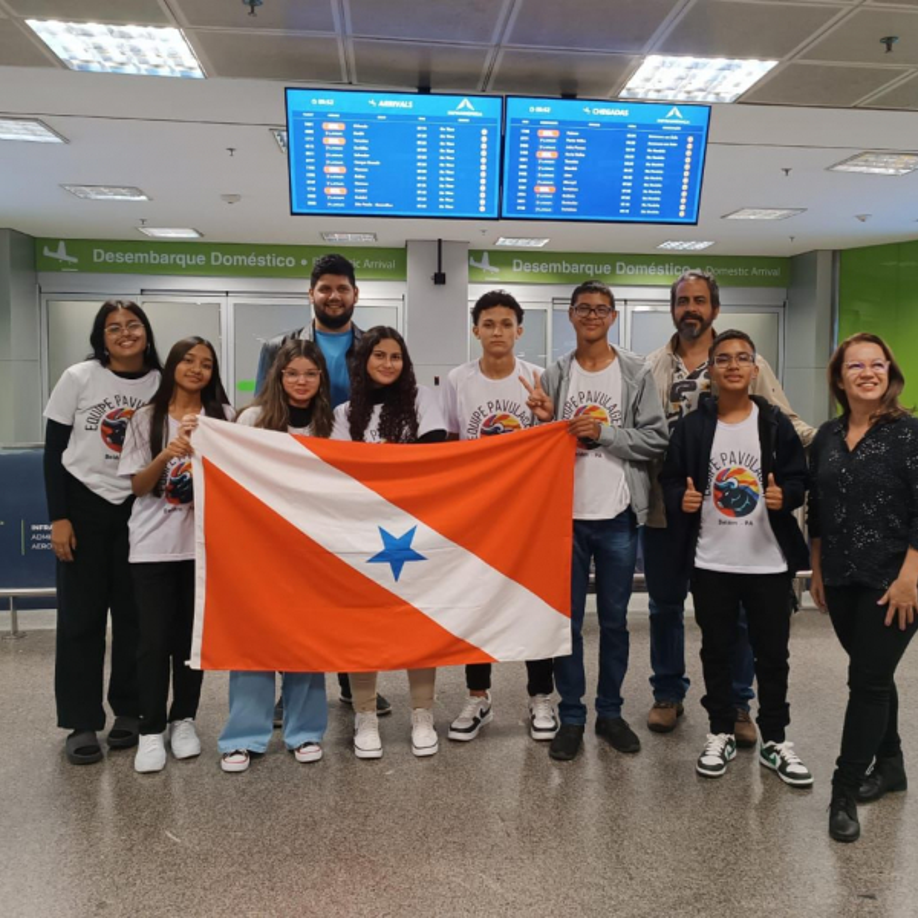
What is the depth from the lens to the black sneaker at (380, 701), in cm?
372.1
